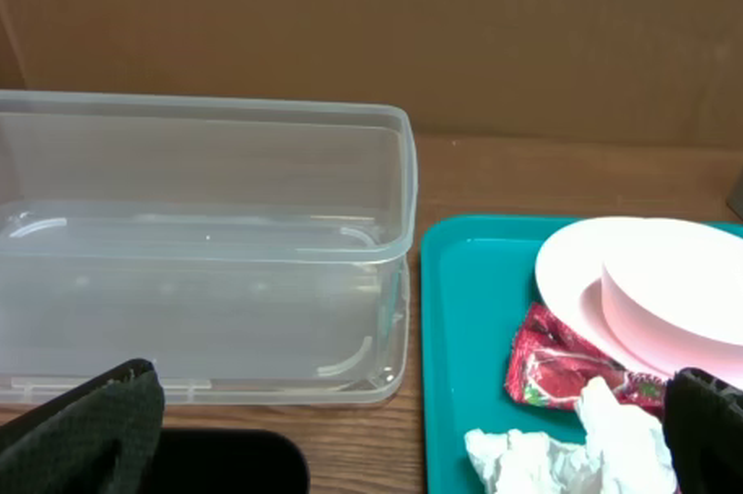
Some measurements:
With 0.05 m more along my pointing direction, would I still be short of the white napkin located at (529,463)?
yes
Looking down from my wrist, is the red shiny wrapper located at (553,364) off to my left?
no
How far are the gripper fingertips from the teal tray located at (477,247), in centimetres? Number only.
32.5
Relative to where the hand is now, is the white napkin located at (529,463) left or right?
right
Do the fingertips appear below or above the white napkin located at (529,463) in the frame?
above
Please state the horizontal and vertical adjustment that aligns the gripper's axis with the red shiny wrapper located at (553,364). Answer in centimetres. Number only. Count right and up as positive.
[7.7, -13.8]
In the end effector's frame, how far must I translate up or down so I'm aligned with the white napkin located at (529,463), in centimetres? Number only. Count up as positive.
-13.3
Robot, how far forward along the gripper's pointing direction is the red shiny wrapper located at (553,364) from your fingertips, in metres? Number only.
0.154
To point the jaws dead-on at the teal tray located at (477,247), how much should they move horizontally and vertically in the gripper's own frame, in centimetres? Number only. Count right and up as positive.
[4.8, -14.3]
